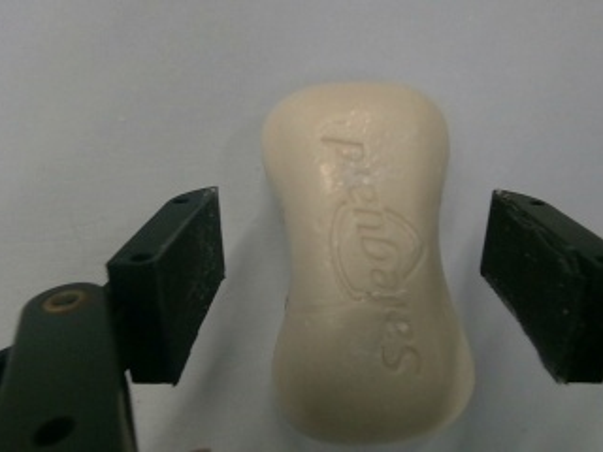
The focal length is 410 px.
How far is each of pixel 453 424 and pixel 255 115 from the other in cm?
11.5

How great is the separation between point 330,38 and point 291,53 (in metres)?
0.015

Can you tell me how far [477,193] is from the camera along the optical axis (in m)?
0.130

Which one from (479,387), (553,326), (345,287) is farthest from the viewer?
(479,387)

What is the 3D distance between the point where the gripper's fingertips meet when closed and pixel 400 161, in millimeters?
19

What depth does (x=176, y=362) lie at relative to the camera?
0.079 metres

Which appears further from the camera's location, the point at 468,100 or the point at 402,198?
the point at 468,100

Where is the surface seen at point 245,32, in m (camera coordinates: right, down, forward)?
(-0.019, -0.065, 0.139)

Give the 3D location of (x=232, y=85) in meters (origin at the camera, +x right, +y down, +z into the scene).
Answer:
(-0.022, -0.046, 0.137)

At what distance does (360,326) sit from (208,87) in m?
0.092

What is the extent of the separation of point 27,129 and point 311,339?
11.4cm

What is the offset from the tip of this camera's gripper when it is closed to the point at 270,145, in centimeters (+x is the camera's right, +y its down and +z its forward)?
(-2.0, -1.7, 0.4)

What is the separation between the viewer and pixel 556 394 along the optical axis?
0.396ft

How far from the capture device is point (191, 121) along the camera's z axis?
0.444ft

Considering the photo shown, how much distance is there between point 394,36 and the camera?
0.138 meters

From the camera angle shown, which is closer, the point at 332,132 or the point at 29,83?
the point at 332,132

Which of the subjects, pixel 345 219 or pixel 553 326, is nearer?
pixel 553 326

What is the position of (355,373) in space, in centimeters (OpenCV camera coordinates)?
(1.2, 3.4, 9.4)

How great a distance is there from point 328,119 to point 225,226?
4.9 cm

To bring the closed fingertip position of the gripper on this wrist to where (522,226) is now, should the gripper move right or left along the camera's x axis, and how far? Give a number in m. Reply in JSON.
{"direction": "right", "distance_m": 0.036}

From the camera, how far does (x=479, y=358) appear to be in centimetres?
12.3

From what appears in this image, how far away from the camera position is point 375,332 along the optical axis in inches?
3.71

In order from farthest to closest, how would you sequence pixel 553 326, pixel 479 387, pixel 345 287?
pixel 479 387 > pixel 345 287 > pixel 553 326

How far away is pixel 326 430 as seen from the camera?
9.7 cm

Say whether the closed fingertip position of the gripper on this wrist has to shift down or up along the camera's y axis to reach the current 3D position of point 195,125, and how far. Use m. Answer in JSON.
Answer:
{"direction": "up", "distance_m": 0.028}

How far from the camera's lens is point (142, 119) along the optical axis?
0.136 m

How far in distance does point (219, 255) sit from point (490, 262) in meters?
0.068
